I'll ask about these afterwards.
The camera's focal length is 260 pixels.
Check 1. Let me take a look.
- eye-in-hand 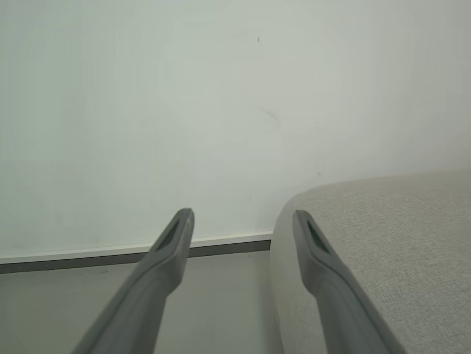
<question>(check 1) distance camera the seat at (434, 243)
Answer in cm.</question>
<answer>26.9</answer>
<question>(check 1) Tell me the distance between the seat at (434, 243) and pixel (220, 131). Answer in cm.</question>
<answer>50.5</answer>
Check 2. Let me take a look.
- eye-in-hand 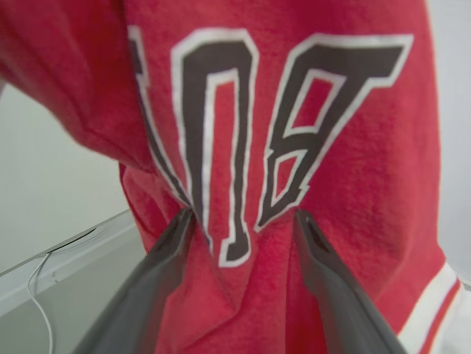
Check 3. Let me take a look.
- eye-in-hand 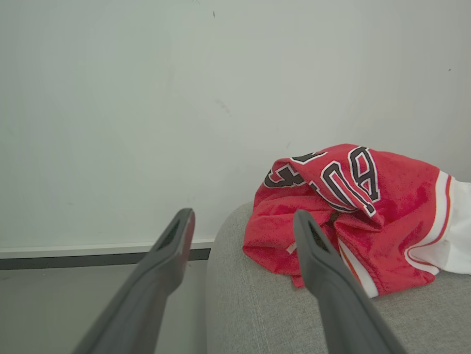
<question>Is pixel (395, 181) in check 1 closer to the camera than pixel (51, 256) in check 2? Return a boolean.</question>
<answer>true</answer>
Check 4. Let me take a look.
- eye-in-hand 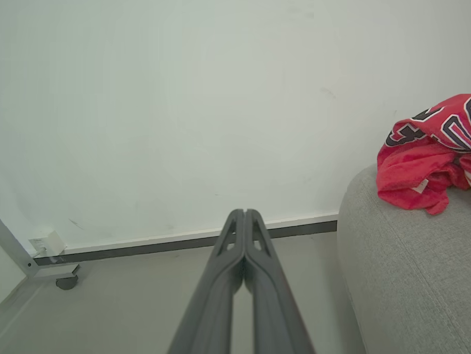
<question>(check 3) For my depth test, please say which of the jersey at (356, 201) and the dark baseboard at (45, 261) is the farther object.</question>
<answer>dark baseboard</answer>
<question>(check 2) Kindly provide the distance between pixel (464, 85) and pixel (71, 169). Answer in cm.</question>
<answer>84.3</answer>
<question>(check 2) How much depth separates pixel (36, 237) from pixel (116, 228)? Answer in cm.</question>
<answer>13.6</answer>
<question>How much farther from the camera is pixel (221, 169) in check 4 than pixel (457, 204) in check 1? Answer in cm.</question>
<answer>42.9</answer>
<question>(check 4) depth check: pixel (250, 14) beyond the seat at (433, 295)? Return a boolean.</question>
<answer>true</answer>
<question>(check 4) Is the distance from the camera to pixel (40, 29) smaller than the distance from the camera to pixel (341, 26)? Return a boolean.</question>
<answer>false</answer>
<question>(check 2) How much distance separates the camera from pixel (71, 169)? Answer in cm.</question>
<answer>62.0</answer>
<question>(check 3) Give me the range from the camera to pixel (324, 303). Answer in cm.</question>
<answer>7.3</answer>
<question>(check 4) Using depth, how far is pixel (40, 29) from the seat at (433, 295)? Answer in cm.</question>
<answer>91.4</answer>
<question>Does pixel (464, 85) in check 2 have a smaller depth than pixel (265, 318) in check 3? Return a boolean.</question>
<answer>false</answer>
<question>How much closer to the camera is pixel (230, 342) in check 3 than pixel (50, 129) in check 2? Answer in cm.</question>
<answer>33.5</answer>
